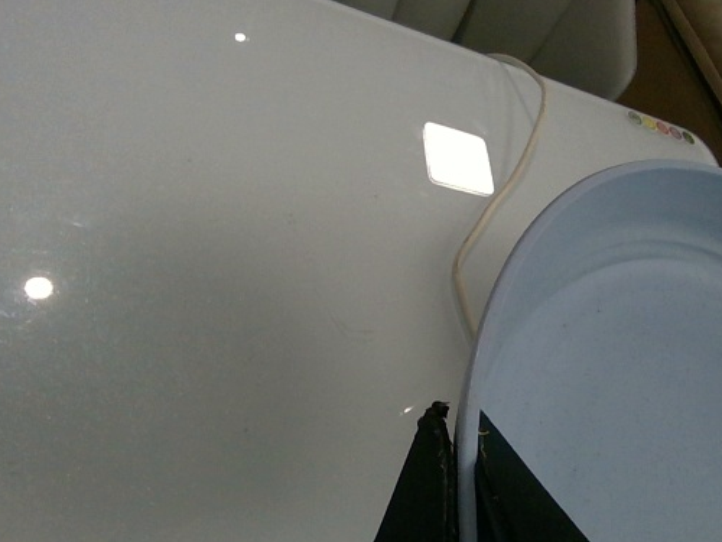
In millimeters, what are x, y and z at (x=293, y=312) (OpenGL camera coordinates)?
(-48, -30, -417)

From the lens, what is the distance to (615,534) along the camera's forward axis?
0.114 m

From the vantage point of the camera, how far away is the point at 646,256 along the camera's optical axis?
150 mm

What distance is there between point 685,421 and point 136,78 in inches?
18.35

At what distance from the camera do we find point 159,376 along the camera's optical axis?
35.4 centimetres

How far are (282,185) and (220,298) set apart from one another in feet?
0.395

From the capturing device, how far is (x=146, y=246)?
0.397 m

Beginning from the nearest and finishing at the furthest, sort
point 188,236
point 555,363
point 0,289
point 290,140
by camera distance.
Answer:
point 555,363 < point 0,289 < point 188,236 < point 290,140

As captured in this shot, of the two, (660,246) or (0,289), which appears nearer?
(660,246)

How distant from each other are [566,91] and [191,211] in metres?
0.543

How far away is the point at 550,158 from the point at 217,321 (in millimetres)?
443

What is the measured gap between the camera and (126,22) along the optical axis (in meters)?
0.502

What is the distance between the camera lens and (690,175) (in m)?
0.144

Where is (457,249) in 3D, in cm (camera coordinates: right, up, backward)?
(8.6, 1.9, -51.5)

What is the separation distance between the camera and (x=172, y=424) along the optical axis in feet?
1.123

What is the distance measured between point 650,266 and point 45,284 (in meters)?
0.338

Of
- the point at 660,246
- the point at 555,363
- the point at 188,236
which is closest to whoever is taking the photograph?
the point at 555,363

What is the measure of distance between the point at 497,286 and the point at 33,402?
30.8 centimetres

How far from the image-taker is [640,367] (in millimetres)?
138

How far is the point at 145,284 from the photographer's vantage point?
15.04 inches

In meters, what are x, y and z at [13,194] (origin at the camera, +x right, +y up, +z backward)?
(-0.223, 0.049, -0.379)

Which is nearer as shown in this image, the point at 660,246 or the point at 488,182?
the point at 660,246

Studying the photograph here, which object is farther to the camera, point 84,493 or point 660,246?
point 84,493
